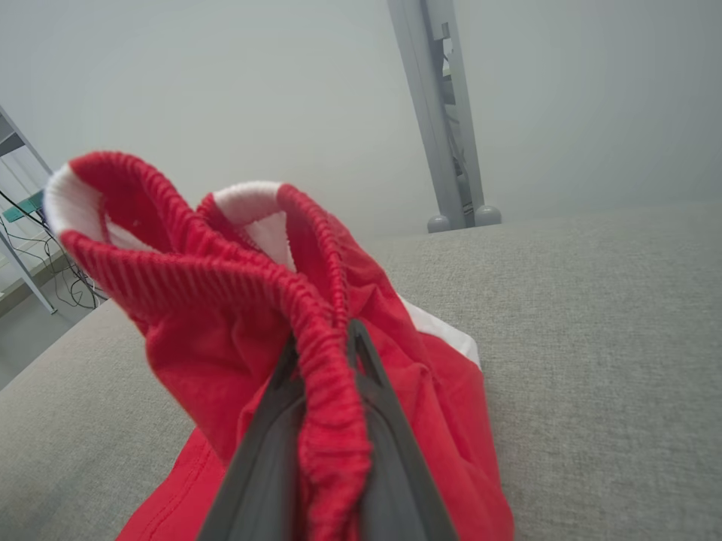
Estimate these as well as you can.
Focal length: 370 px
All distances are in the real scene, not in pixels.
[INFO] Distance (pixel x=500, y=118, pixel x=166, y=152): 65.4 cm
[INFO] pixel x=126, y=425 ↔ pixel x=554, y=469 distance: 28.3 cm
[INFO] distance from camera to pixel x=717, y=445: 14.2 cm
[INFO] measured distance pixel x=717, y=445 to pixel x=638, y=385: 3.5 cm
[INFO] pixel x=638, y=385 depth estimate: 17.2 cm
